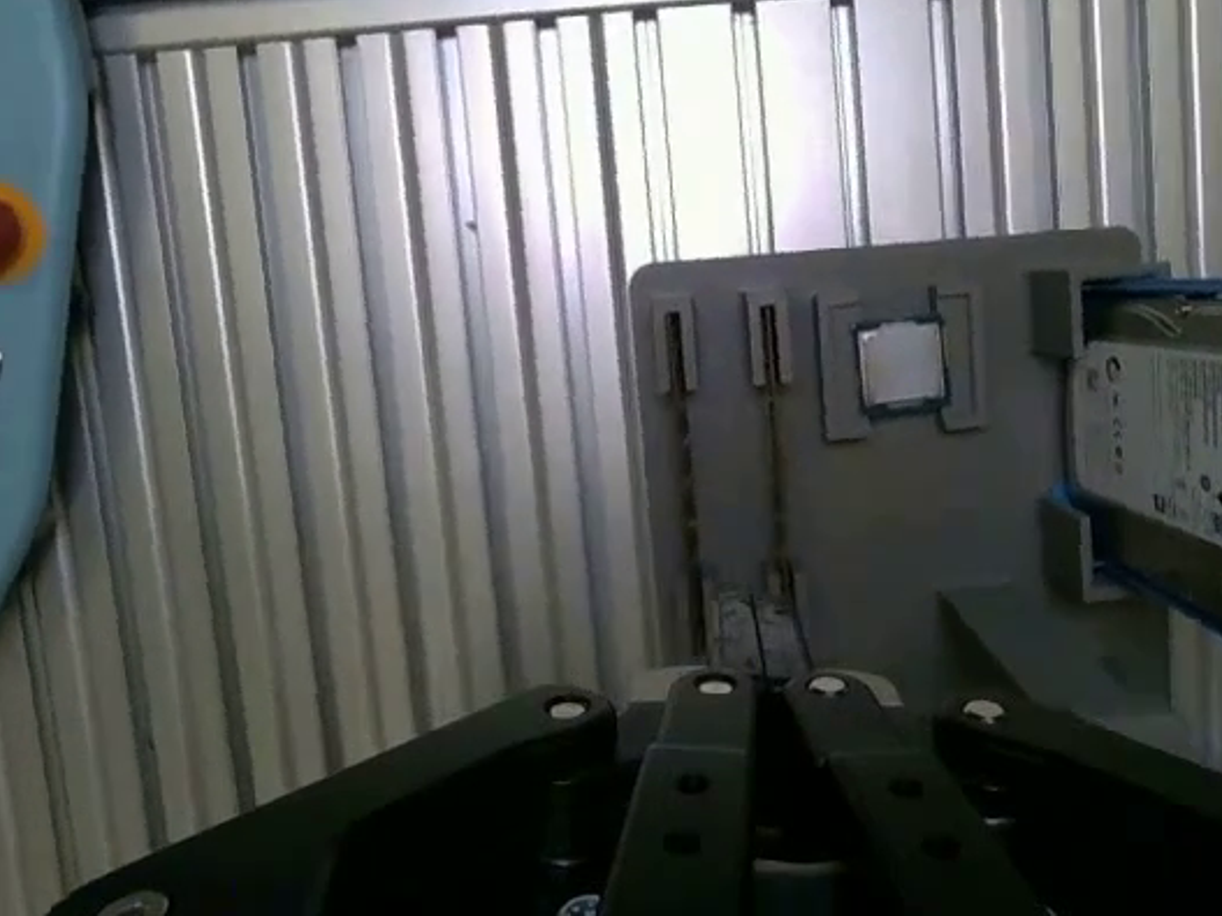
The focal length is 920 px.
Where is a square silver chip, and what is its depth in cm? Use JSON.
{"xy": [900, 369], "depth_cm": 35.8}
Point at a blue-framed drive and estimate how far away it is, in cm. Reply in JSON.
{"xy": [1202, 462], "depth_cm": 27.9}
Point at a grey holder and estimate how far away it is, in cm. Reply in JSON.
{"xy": [866, 525], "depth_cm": 37.4}
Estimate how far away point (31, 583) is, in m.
0.381
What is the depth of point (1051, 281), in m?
0.346
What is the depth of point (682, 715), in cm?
10.4
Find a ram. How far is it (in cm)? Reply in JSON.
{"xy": [687, 488], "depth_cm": 37.1}
